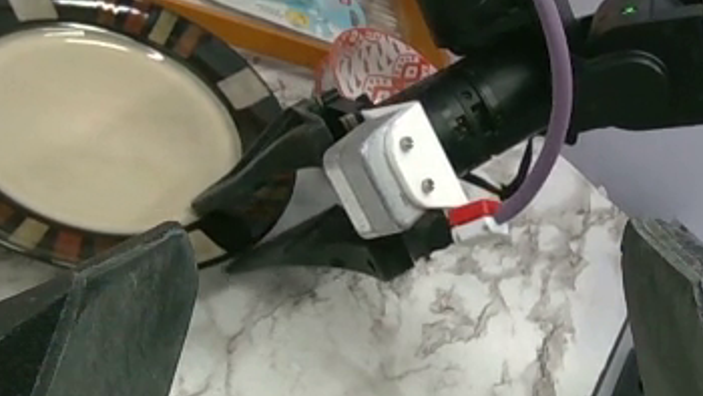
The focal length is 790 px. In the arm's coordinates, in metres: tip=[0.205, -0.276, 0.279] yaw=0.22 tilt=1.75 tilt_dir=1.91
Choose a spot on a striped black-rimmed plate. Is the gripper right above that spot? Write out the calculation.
Striped black-rimmed plate: pixel (65, 113)
Going straight down, the gripper lands: below the image
Gap right in the image: about -0.093 m
Gap up in the image: about 0.255 m
Image right, in the arm's axes = (cos(yaw), sin(yaw)) = (cos(0.22), sin(0.22)) = (0.976, 0.218)
Image up, in the arm's axes = (-sin(yaw), cos(yaw)) = (-0.218, 0.976)
Move = gap right * image right + gap up * image up = -0.093 * (0.976, 0.218) + 0.255 * (-0.218, 0.976) = (-0.146, 0.229) m
New position = tip + move = (0.205, -0.276) + (-0.146, 0.229) = (0.059, -0.047) m
Distance to move = sqrt((-0.146)^2 + 0.229^2) = 0.272 m
Lined up (within 0.02 m)? 0.272 >= 0.02, so no
